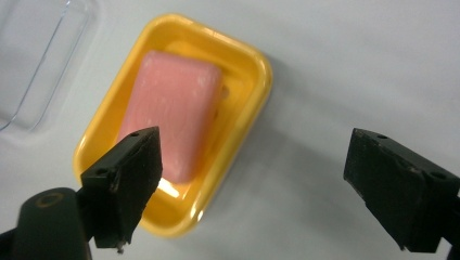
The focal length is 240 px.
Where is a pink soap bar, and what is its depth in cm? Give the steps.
Position in the image: (176, 90)
Opposite edges: (129, 102), (207, 128)
Size in pixels = √((207 - 129)² + (128 - 102)²) = 82 px
Physical size ≈ 5.2 cm
Depth = focal length × physical size / size in pixels = 240 × 5.2 / 82 = 15.2 cm
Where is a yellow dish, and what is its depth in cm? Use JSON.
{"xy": [173, 35], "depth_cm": 16.5}
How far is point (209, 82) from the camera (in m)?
0.142
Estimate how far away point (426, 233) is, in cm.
6.4
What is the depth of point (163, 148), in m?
0.140
